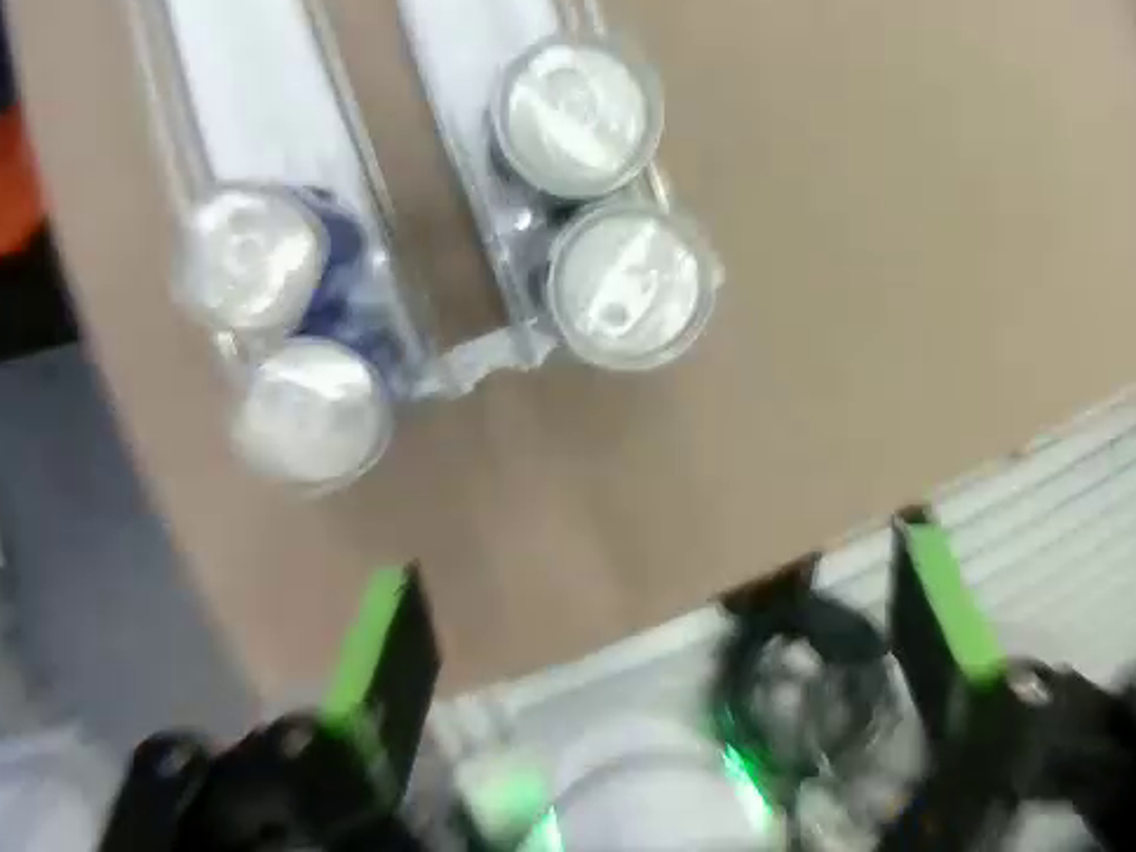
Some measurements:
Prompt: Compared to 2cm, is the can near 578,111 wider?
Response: yep

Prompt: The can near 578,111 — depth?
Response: About 26cm.

